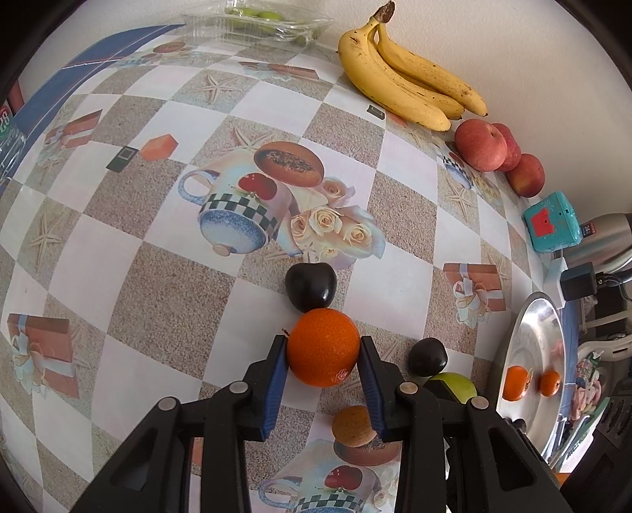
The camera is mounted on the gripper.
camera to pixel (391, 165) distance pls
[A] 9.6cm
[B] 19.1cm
B
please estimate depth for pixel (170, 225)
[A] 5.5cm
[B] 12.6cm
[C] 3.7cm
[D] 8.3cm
B
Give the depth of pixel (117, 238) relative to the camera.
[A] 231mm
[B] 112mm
B
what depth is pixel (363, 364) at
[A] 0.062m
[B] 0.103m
B
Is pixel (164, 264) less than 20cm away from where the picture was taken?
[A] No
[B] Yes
B
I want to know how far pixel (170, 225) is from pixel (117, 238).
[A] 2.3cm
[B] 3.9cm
B
